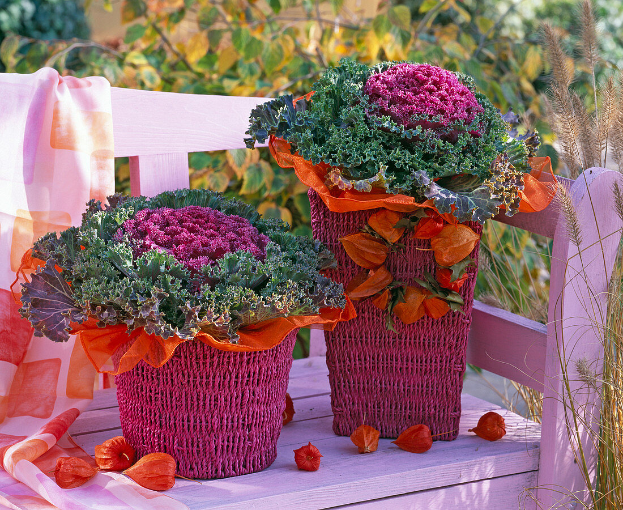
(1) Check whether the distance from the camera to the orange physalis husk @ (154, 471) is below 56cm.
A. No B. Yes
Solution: A
